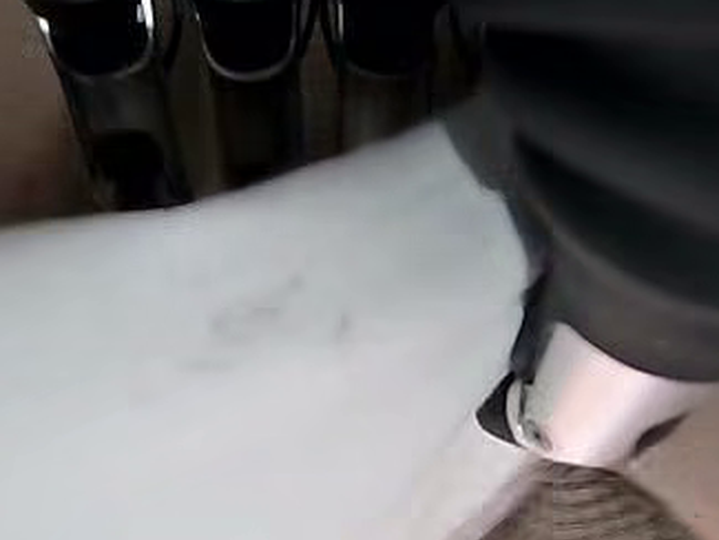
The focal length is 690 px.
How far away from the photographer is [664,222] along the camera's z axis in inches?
2.88

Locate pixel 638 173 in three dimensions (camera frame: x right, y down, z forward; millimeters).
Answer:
(26, -9, 71)

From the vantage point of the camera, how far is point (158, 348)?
93 mm

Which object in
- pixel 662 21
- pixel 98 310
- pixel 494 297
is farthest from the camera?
pixel 494 297

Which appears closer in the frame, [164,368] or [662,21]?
[662,21]

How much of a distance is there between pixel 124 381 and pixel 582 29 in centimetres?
7.2

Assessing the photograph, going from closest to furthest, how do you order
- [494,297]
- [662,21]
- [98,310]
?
[662,21] < [98,310] < [494,297]

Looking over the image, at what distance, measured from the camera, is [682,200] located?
0.07m

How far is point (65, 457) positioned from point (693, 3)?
94 millimetres

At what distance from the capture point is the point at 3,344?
3.37 inches

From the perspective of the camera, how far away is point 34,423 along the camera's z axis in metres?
0.10

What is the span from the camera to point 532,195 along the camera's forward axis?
0.09 m

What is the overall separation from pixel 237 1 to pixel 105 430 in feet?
0.21

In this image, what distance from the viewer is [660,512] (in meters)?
0.97

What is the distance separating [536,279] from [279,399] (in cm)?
4.4

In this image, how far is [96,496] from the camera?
0.10 meters

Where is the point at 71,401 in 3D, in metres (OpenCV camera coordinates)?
(-0.043, 0.019, 0.098)

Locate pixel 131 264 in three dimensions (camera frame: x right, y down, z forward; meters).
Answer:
(-0.030, -0.001, 0.089)

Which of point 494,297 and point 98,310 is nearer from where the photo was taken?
point 98,310

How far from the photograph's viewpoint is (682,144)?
2.63 inches

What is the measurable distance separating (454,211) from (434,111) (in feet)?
0.05
